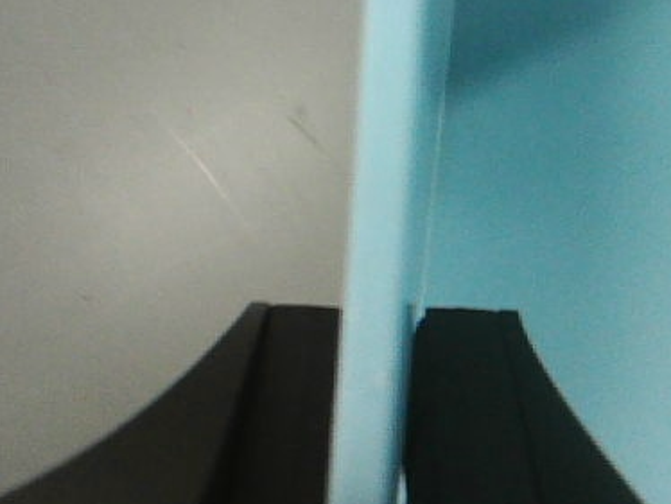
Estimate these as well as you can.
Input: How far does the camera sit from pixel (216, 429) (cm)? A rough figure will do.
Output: Close to 9 cm.
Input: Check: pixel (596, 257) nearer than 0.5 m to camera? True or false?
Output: true
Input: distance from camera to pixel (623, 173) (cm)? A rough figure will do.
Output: I'd estimate 20 cm.
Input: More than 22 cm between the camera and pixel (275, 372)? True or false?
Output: false
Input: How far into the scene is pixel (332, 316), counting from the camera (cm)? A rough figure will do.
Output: Maybe 11 cm.
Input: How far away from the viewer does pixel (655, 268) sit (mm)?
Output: 205 mm, roughly.
